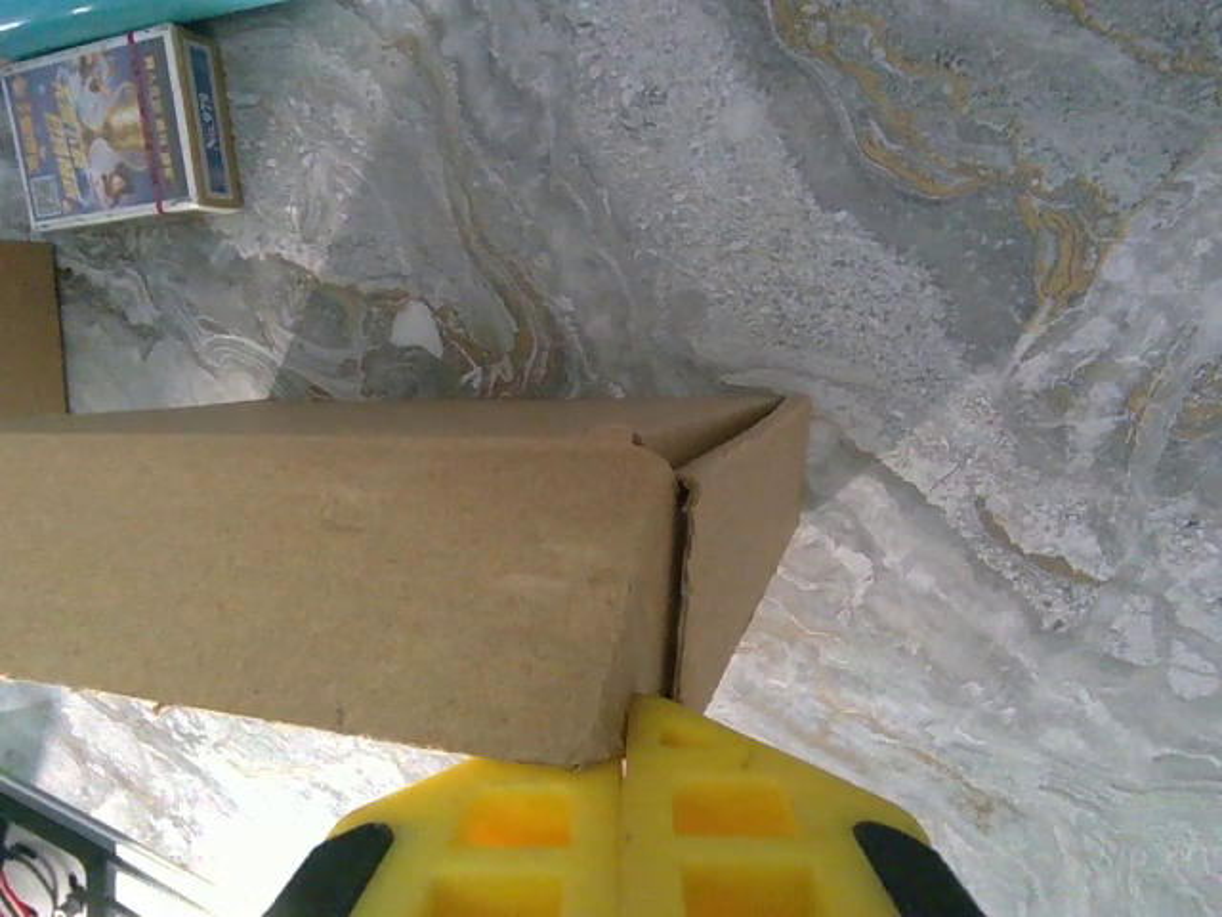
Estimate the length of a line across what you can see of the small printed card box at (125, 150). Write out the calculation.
Actual size ≈ 6.0 cm
Opposite edges: (103, 40), (138, 216)
Size in pixels = √((138 − 103)² + (216 − 40)²) = 179 px
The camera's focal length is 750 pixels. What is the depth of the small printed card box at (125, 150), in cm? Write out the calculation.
Distance from the camera = focal length × actual size ÷ size in pixels = 750 × 6.0 ÷ 179 = 25.1 cm
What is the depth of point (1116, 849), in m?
0.218
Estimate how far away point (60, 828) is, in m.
0.396
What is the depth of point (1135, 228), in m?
0.186
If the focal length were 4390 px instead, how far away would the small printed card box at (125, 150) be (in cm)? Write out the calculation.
Distance from the camera = focal length × actual size ÷ size in pixels = 4390 × 6.0 ÷ 179 = 147.2 cm
